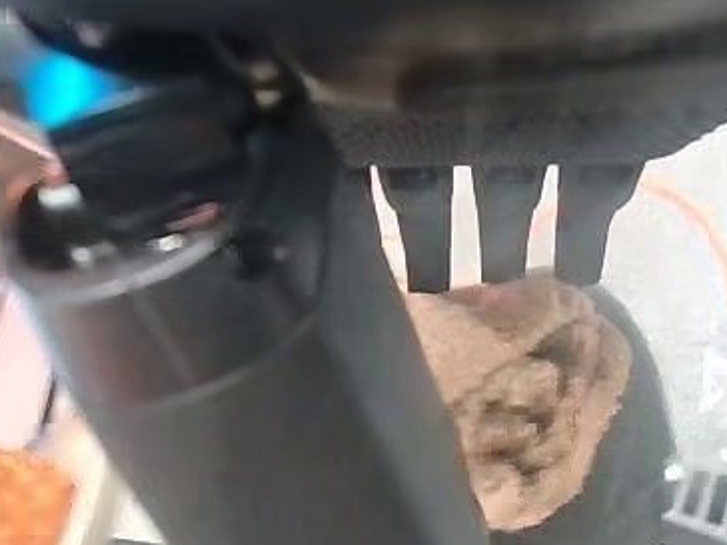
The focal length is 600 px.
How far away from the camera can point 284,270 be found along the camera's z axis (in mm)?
58

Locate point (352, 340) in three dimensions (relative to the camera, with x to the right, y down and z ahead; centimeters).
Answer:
(-0.1, 0.7, 6.5)

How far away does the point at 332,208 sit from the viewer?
64 mm

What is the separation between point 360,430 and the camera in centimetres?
6.7

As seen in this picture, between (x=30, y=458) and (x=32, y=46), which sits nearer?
(x=32, y=46)

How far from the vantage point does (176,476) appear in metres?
0.067

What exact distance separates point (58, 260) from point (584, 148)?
5.6cm

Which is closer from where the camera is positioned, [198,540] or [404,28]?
[404,28]

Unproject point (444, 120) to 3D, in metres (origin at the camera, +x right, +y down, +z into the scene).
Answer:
(0.009, -0.016, 0.064)

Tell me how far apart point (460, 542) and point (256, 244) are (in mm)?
53

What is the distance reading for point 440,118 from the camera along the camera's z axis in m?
0.064

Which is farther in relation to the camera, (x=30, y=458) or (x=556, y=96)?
(x=30, y=458)

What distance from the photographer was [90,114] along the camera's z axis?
0.197 ft

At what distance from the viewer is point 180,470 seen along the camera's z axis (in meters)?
0.066

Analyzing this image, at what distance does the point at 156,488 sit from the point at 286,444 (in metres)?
0.016

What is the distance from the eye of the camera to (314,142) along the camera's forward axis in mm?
64

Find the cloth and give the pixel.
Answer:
(514, 394)
